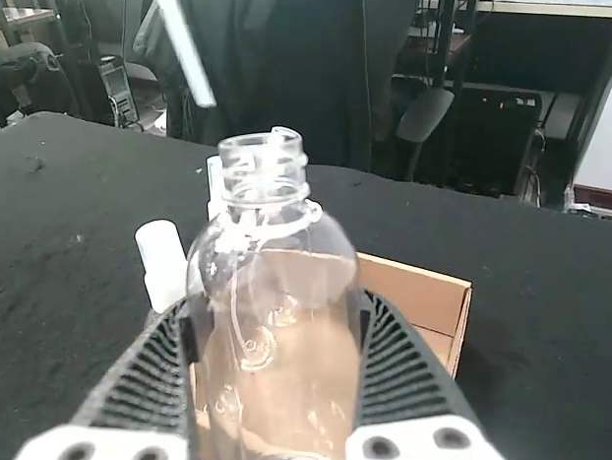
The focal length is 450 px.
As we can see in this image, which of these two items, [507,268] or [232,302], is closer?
[232,302]

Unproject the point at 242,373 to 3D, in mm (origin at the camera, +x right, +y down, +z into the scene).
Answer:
(-16, 36, 113)

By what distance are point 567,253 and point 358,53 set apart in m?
0.375

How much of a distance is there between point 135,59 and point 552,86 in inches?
52.04

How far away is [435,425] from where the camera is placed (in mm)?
78

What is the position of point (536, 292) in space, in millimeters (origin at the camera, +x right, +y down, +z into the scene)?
(171, 46, 336)

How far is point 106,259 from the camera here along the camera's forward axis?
0.398 m

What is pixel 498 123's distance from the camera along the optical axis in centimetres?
135.5

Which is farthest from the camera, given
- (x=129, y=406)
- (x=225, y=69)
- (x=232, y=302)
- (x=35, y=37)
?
(x=35, y=37)

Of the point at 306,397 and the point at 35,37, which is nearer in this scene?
the point at 306,397

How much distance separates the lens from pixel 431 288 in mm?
295

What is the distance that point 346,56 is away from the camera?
23.82 inches

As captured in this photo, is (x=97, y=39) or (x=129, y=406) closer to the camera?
(x=129, y=406)

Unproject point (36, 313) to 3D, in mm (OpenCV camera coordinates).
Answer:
(-213, 66, 353)

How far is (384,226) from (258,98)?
33.8 centimetres

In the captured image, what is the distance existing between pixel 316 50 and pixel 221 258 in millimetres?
551

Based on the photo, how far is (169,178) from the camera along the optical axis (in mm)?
495

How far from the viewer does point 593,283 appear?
33.8 centimetres

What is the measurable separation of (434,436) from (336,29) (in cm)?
58.2

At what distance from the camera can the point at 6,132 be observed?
624 mm

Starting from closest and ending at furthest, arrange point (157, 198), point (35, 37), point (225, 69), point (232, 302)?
point (232, 302), point (157, 198), point (225, 69), point (35, 37)

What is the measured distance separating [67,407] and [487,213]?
0.365 metres

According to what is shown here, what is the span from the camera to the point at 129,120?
5.204 feet
